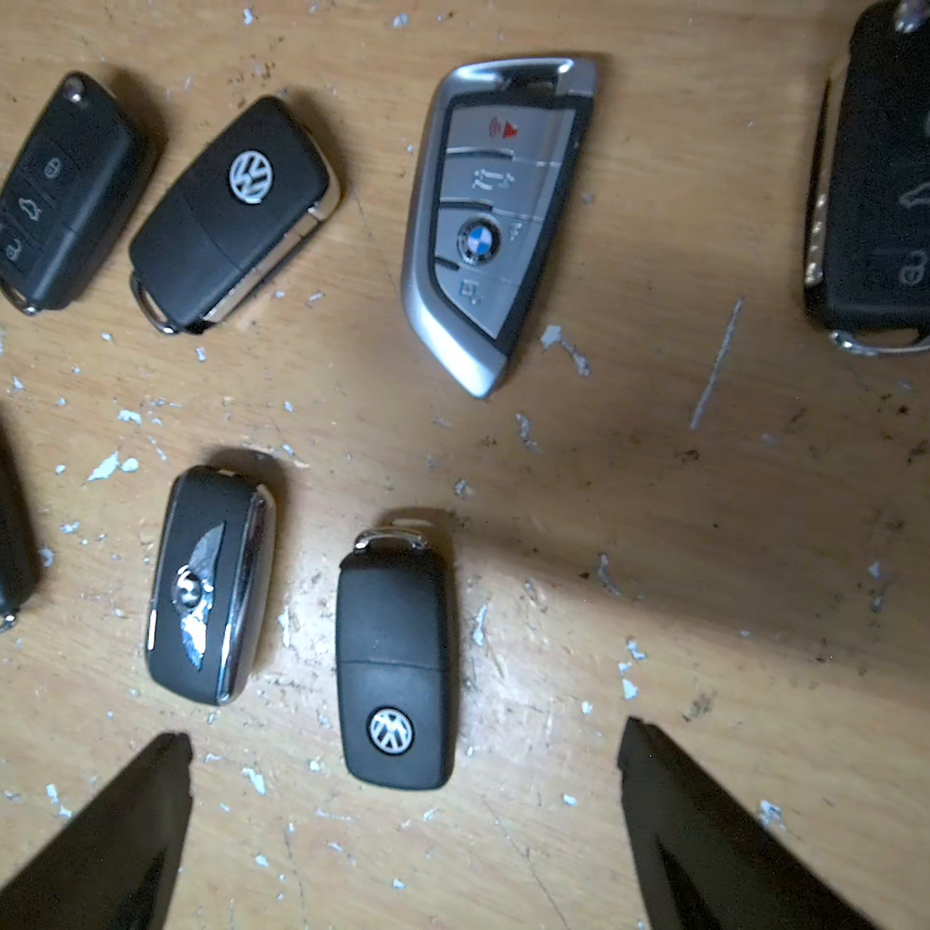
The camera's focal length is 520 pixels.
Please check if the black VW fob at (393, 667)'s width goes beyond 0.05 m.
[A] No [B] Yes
A
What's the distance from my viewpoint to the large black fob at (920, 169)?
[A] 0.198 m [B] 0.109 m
B
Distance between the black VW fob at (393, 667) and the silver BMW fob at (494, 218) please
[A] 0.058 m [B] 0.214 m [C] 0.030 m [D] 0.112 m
D
